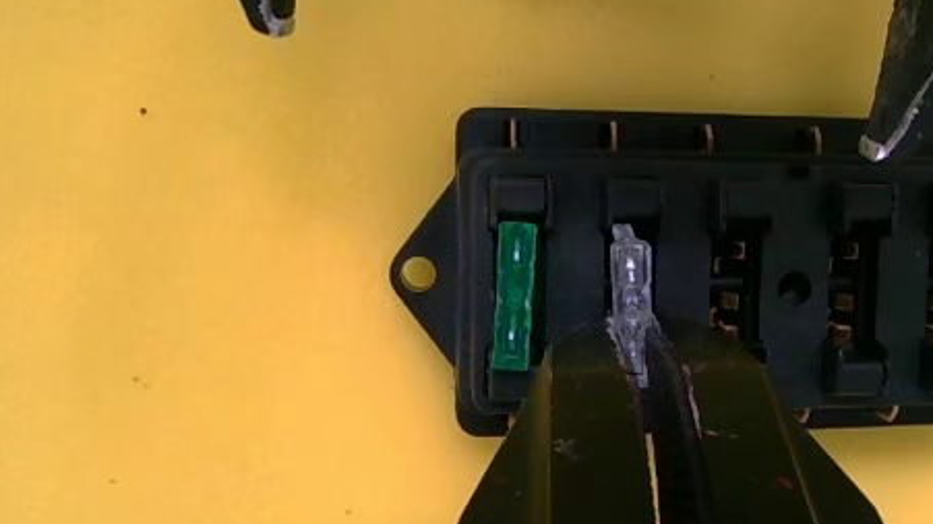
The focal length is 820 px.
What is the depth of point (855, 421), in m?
0.131
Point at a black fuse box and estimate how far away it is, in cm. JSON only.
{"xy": [871, 222], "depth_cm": 11.2}
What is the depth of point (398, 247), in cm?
12.8
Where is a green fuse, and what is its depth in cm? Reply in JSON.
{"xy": [516, 293], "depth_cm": 10.4}
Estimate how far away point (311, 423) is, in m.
0.128
